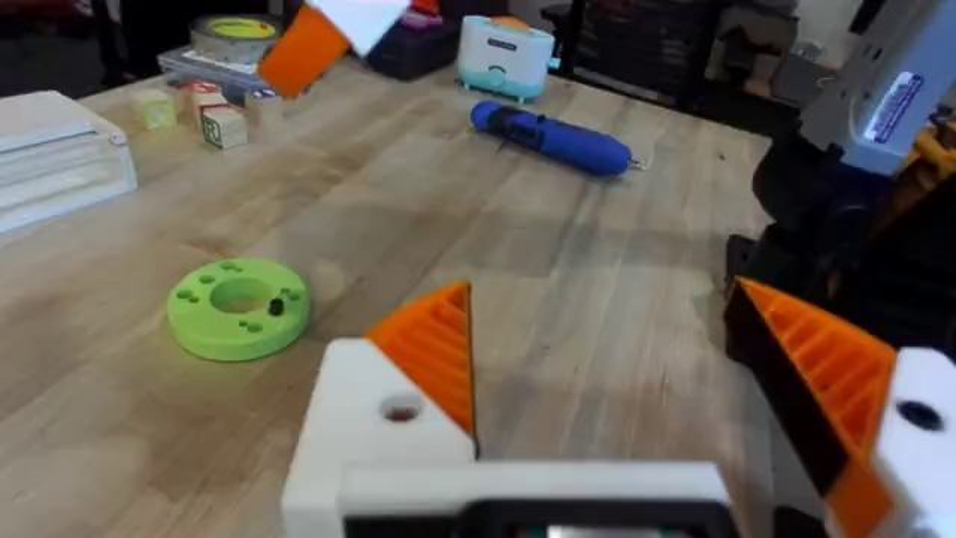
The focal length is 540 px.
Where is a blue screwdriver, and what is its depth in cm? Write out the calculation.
Position in the image: (578, 147)
Endpoints: (471, 116), (645, 167)
Size in the image = sqrt((645 - 471)^2 + (167 - 116)^2) = 181 px
Physical size ≈ 23.0 cm
Distance from the camera = focal length * physical size / size in the image = 540 * 23.0 / 181 = 68.6 cm
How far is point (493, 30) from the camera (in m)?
0.754
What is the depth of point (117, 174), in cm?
45.8
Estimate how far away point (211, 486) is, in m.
0.280
